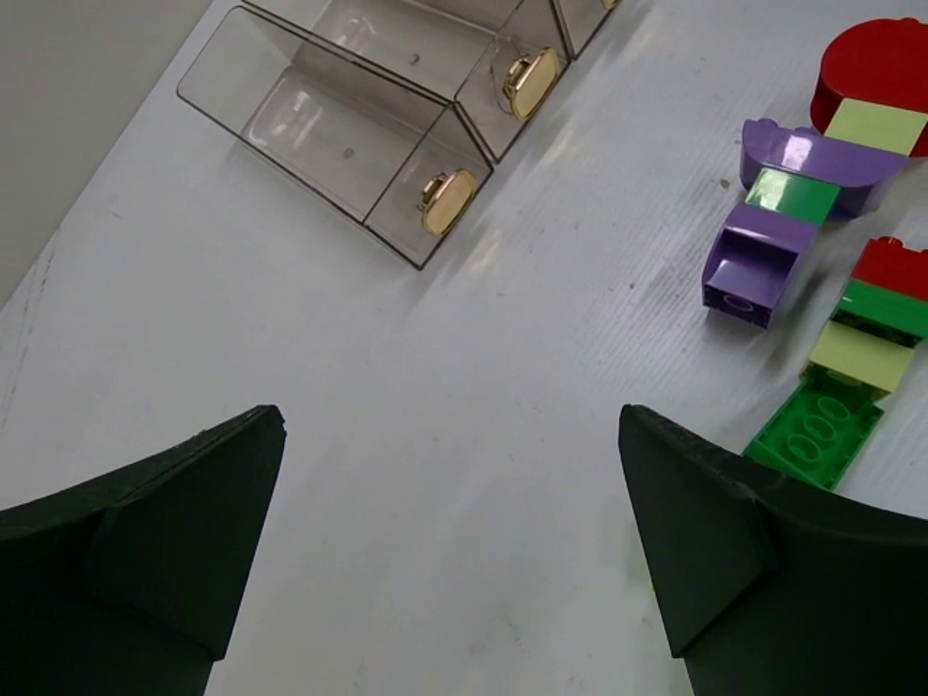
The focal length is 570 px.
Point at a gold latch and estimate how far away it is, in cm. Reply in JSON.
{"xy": [445, 199], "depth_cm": 30.9}
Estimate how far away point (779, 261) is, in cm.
22.3
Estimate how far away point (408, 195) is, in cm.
30.5
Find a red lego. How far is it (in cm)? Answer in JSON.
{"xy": [891, 267], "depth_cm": 22.6}
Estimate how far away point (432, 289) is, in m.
0.346
